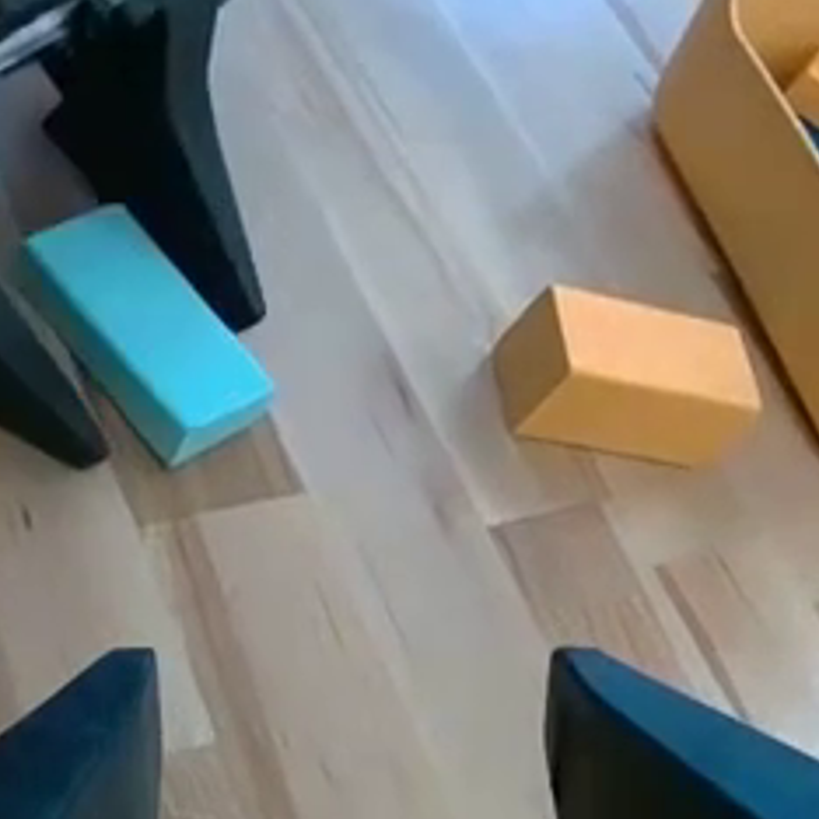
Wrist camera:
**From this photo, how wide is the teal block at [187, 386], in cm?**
Close to 3.0 centimetres.

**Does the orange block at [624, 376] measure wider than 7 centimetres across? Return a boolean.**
false

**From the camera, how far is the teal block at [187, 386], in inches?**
Looks like 10.0 inches.

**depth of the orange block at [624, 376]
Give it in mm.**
Close to 284 millimetres.

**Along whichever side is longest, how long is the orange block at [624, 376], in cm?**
I'd guess 6.8 centimetres.

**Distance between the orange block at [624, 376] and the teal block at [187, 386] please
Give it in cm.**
Looks like 11.1 centimetres.

